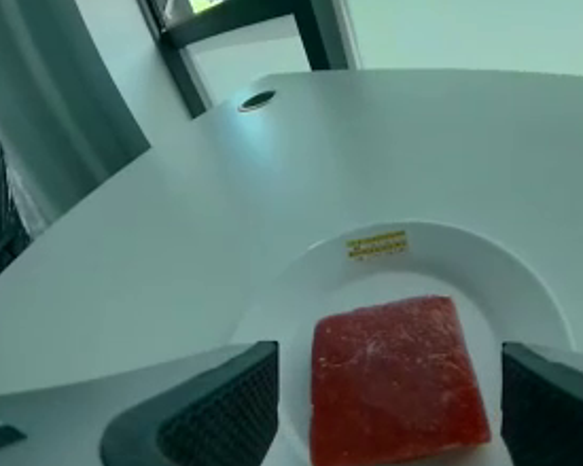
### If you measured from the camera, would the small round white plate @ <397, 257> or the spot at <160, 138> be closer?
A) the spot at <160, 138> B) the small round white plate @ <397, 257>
B) the small round white plate @ <397, 257>

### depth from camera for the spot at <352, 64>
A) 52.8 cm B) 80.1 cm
B) 80.1 cm

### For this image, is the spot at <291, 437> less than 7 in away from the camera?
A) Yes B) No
A) Yes

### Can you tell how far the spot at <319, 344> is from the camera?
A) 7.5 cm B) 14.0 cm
B) 14.0 cm

